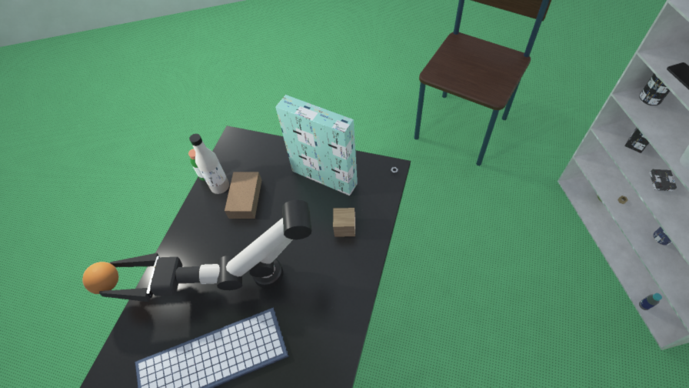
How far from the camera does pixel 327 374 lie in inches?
42.07

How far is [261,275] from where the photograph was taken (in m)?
1.134

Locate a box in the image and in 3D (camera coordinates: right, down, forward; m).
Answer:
(319,143), at (-0.067, -0.136, 1.198)

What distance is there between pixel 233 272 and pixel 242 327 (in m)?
0.152

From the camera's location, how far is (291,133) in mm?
1230

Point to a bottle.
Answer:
(209, 165)

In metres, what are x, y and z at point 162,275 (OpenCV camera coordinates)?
(-0.446, 0.201, 1.088)

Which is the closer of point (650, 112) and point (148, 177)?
point (650, 112)

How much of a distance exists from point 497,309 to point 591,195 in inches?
32.48

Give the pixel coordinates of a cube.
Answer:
[344,222]

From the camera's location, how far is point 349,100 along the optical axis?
2761mm

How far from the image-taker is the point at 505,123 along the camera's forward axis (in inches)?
101.90

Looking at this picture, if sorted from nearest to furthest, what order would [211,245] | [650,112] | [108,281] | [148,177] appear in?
1. [108,281]
2. [211,245]
3. [650,112]
4. [148,177]

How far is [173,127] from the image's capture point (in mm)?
2721

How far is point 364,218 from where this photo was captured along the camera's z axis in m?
1.298

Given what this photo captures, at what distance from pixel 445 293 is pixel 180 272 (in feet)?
4.337

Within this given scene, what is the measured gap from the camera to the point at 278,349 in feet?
3.576

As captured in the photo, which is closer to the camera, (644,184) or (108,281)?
(108,281)

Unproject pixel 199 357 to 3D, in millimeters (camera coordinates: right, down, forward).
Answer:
(-356, 401, 1091)

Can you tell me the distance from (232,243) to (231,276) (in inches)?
8.19
